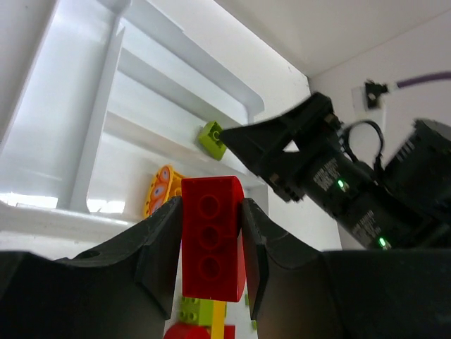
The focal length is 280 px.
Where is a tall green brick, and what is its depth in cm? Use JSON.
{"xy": [208, 135], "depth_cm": 37.9}
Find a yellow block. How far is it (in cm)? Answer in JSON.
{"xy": [220, 325], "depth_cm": 29.8}
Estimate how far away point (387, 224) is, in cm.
22.6
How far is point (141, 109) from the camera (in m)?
0.33
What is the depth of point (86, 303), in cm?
5.0
